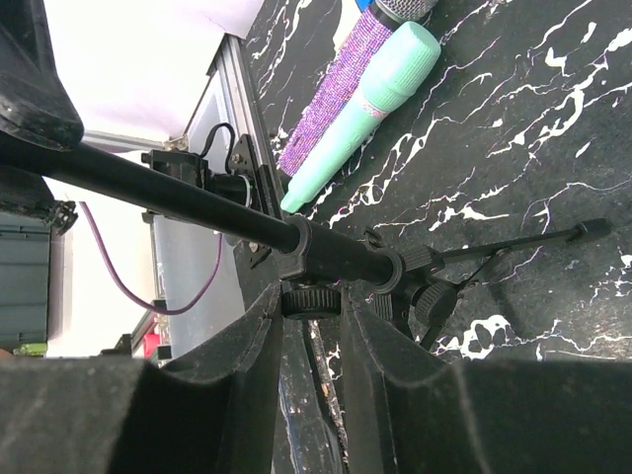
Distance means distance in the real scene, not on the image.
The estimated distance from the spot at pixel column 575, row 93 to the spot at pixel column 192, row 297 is 69.0 cm.
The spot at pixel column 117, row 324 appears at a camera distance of 126.4 cm.
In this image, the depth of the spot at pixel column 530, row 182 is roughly 24.8 cm.
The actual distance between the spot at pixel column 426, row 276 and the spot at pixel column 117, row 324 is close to 130.3 cm.
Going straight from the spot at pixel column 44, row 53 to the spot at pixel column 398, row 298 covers 16.8 cm.
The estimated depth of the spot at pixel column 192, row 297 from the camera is 75.6 cm.
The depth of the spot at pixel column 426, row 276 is 20.3 cm.
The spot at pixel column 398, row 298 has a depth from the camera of 19.7 cm.
